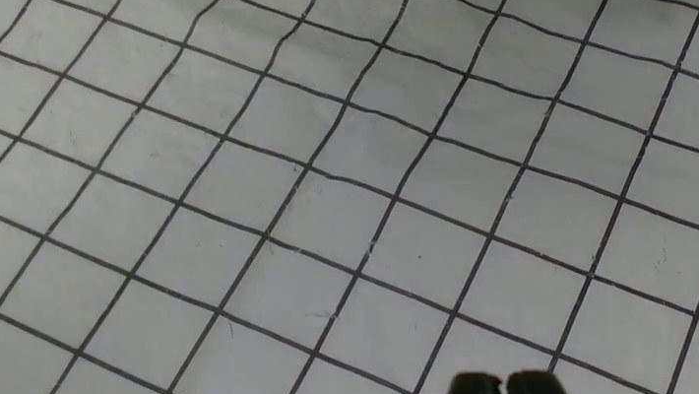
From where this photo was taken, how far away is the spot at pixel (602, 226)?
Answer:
Around 39.2 cm
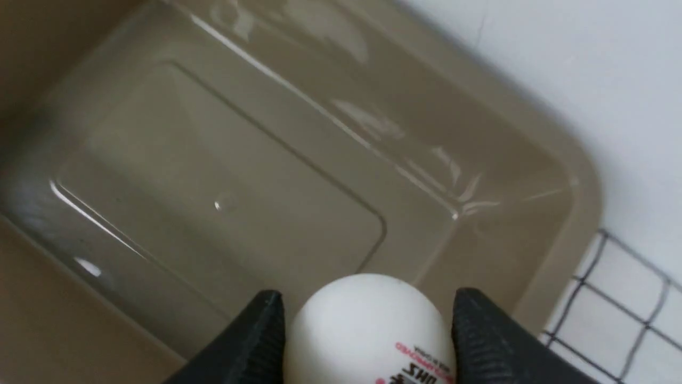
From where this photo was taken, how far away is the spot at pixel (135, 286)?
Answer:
Around 26.8 cm
